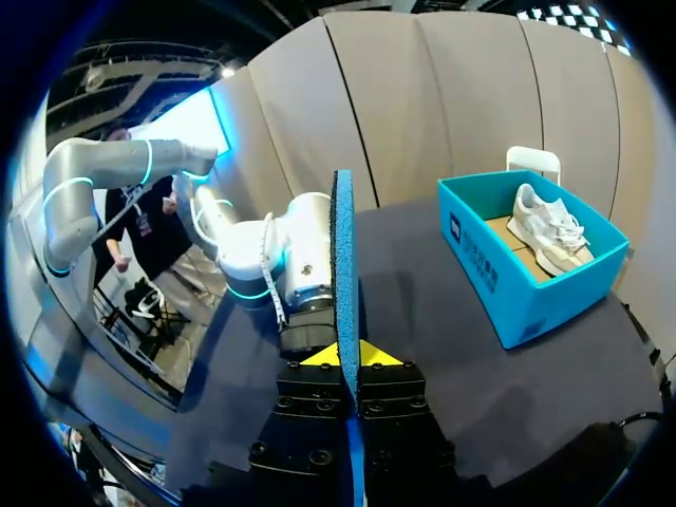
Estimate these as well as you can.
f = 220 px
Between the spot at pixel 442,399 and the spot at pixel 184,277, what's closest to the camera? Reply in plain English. The spot at pixel 442,399, by the look of it.
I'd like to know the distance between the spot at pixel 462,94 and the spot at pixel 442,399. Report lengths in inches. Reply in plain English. Around 68in.
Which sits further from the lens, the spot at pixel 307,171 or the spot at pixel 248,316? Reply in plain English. The spot at pixel 307,171, by depth.
